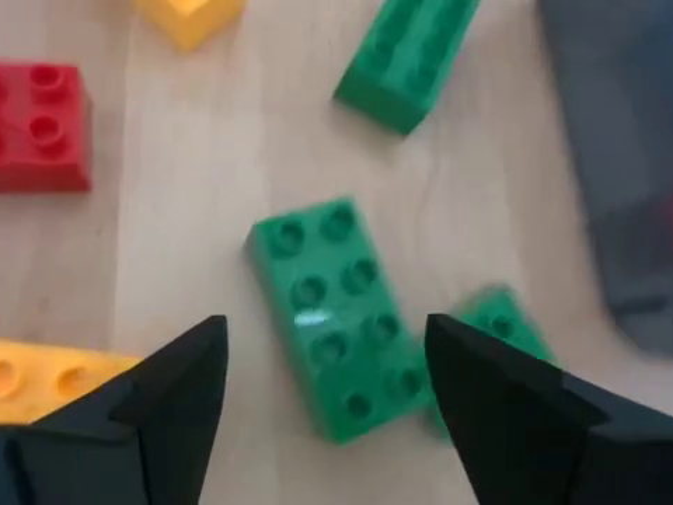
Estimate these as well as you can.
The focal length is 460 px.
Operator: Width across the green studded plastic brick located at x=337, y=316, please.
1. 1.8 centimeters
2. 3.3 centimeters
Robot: 2
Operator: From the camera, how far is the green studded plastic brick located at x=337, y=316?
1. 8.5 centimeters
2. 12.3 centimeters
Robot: 2
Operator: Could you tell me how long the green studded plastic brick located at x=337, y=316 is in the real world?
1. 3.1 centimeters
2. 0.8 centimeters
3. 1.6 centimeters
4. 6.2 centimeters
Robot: 4
